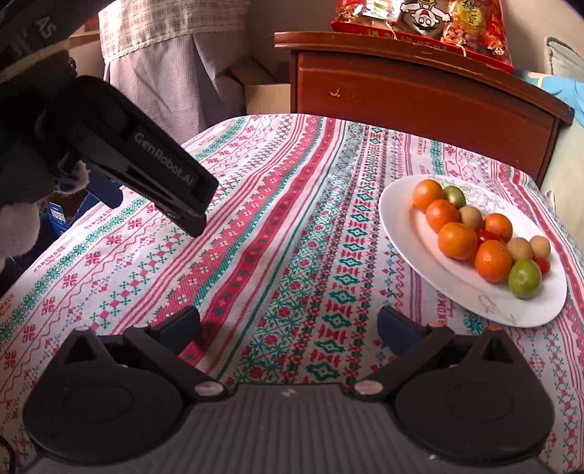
Q: Estimate the distance between the camera and the point at x=359, y=208.
1. 25.2 centimetres
2. 12.0 centimetres
A: 1
Q: Estimate the distance between the camera and the point at x=96, y=294.
1. 34.7 centimetres
2. 7.7 centimetres
3. 73.7 centimetres
4. 16.3 centimetres
A: 4
Q: Estimate the distance between the camera and the point at x=201, y=105.
1. 51.5 centimetres
2. 31.5 centimetres
3. 84.2 centimetres
4. 137.5 centimetres
A: 1
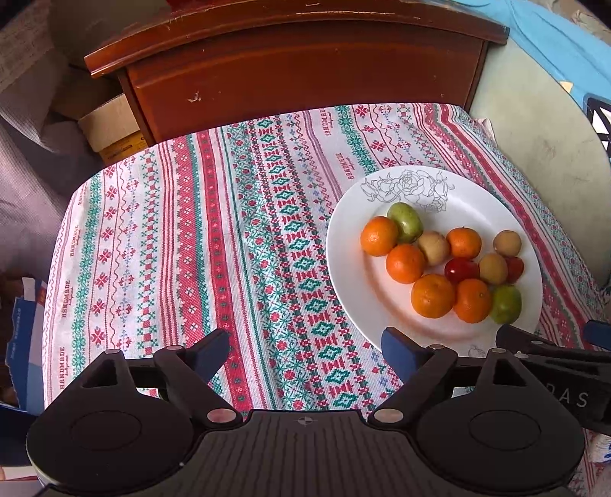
Q: Estimate the distance between the camera and the point at x=266, y=203.
1. 57.1 centimetres
2. 26.3 centimetres
A: 2
Q: Estimate the distance between the camera and the point at x=200, y=249.
1. 12.0 centimetres
2. 5.9 centimetres
3. 24.4 centimetres
4. 49.4 centimetres
A: 3
Q: Estimate the distance between the camera and the point at x=264, y=153.
1. 16.1 centimetres
2. 29.7 centimetres
3. 8.7 centimetres
4. 4.7 centimetres
A: 2
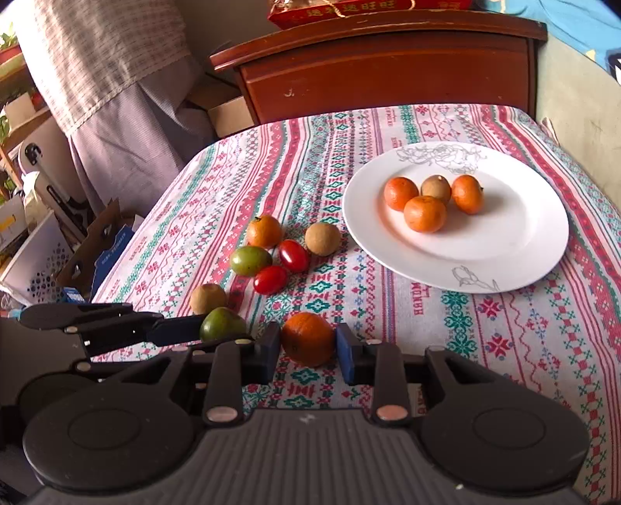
Q: Estimate the distance between the camera and the point at x=474, y=256.
1. 19.1 centimetres
2. 9.5 centimetres
3. 38.6 centimetres
4. 4.7 centimetres
A: 1
Q: Estimate the distance between the camera and the point at x=320, y=403.
1. 15.3 centimetres
2. 22.5 centimetres
A: 1
Q: Estimate the distance between the camera and the point at x=223, y=256.
1. 42.0 centimetres
2. 27.7 centimetres
3. 12.1 centimetres
4. 18.3 centimetres
A: 2
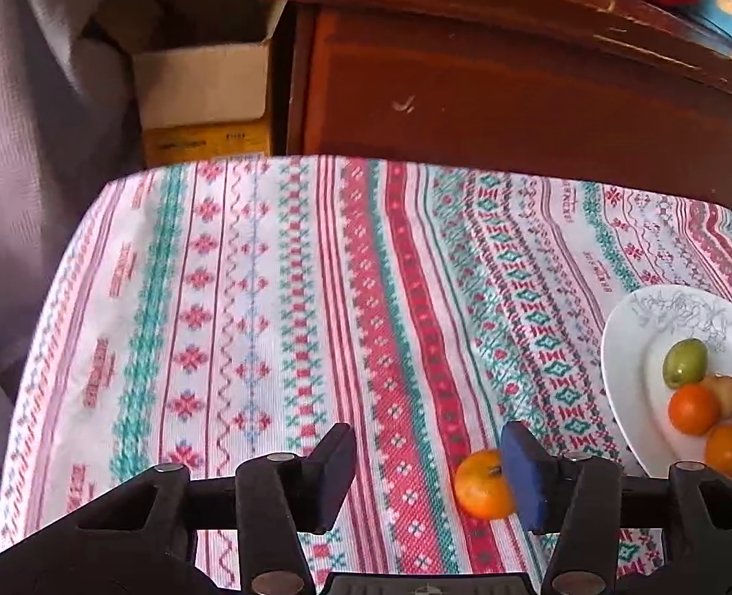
Q: Estimate the distance between the camera and the point at x=421, y=291.
1. 16.1 centimetres
2. 60.3 centimetres
3. 31.2 centimetres
A: 3
Q: Estimate the distance between the camera and the point at x=111, y=309.
1. 14.7 centimetres
2. 27.0 centimetres
A: 2
Q: Estimate the distance between the camera and the point at x=466, y=212.
1. 37.3 centimetres
2. 63.4 centimetres
A: 1
